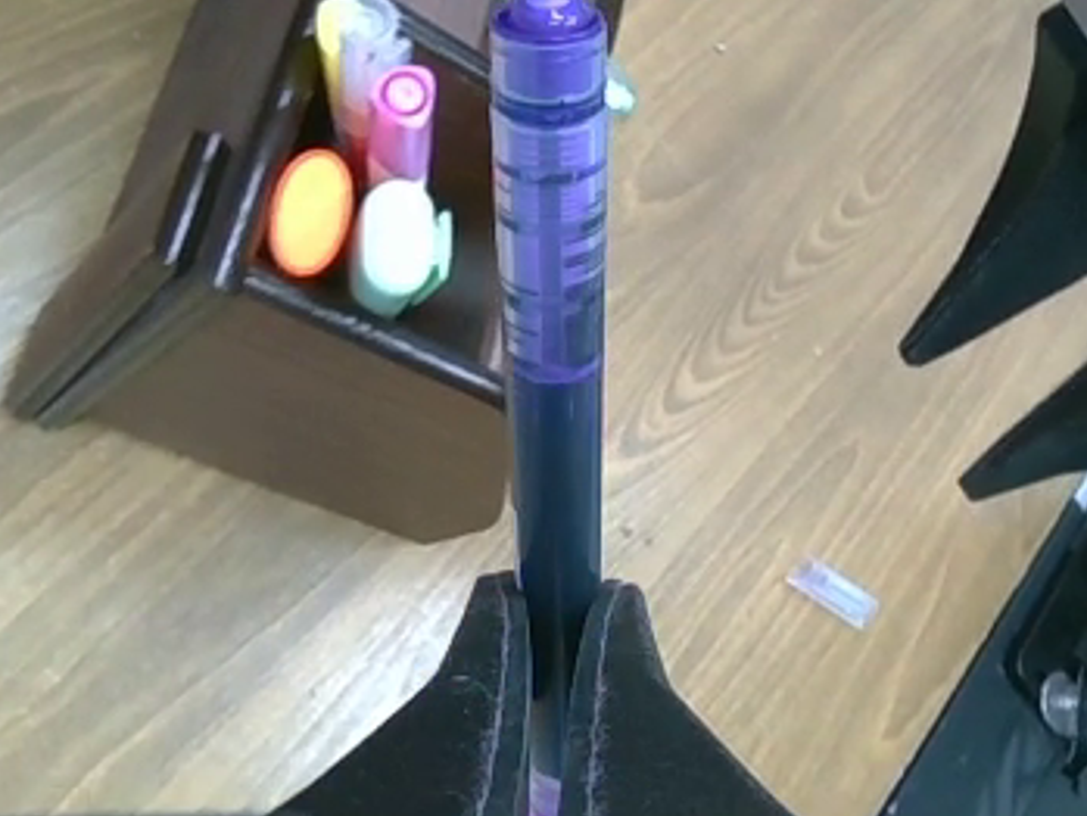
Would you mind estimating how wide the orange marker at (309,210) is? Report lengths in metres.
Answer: ~0.018 m
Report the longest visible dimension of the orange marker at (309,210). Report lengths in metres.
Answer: ~0.026 m
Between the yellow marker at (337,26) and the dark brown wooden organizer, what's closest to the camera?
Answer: the yellow marker
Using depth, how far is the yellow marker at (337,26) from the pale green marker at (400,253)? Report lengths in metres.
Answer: ~0.046 m
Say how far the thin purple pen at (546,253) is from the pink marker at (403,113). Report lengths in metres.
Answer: ~0.135 m
